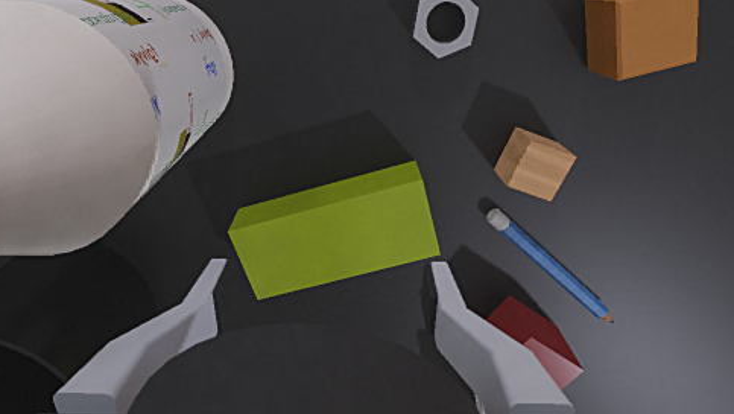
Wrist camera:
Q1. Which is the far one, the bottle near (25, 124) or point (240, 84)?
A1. Point (240, 84) is more distant.

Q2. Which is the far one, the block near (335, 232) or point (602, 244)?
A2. Point (602, 244) is more distant.

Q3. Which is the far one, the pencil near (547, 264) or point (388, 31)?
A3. The pencil near (547, 264) is more distant.

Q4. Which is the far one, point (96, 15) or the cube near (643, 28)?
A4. The cube near (643, 28) is more distant.

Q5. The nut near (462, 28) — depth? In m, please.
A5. Close to 0.225 m.

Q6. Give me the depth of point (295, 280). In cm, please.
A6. Its depth is about 25.4 cm.

